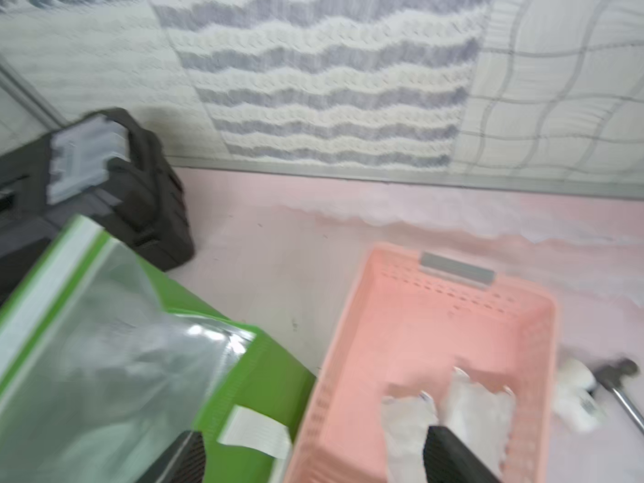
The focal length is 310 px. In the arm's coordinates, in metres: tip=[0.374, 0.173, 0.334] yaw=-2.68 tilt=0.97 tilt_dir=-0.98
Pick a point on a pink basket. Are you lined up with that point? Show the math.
Pink basket: pixel (423, 305)
Where the gripper would land if it went straight down: (359, 446)
Gap right in the image ~ 0.099 m
Gap up in the image ~ 0.161 m
Image right, in the arm's axes = (cos(yaw), sin(yaw)) = (cos(-2.68), sin(-2.68)) = (-0.895, -0.445)
Image up, in the arm's axes = (-sin(yaw), cos(yaw)) = (0.445, -0.895)
Move = gap right * image right + gap up * image up = 0.099 * (-0.895, -0.445) + 0.161 * (0.445, -0.895) = (-0.017, -0.188) m
Goal = tip + move = (0.374, 0.173) + (-0.017, -0.188) = (0.357, -0.015) m
Distance to move = sqrt((-0.017)**2 + (-0.188)**2) = 0.189 m
Lined up (within 0.02 m)? 0.189 >= 0.02, so no
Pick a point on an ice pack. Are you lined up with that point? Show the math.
Ice pack: pixel (409, 429)
Where the gripper would land if it went straight down: (359, 446)
Gap right in the image ~ 0.059 m
Gap up in the image ~ 0.016 m
Image right, in the arm's axes = (cos(yaw), sin(yaw)) = (cos(-2.68), sin(-2.68)) = (-0.895, -0.445)
Image up, in the arm's axes = (-sin(yaw), cos(yaw)) = (0.445, -0.895)
Move = gap right * image right + gap up * image up = 0.059 * (-0.895, -0.445) + 0.016 * (0.445, -0.895) = (-0.046, -0.041) m
Goal = tip + move = (0.374, 0.173) + (-0.046, -0.041) = (0.328, 0.132) m
Distance to move = sqrt((-0.046)**2 + (-0.041)**2) = 0.062 m
Lined up (within 0.02 m)? 0.062 >= 0.02, so no
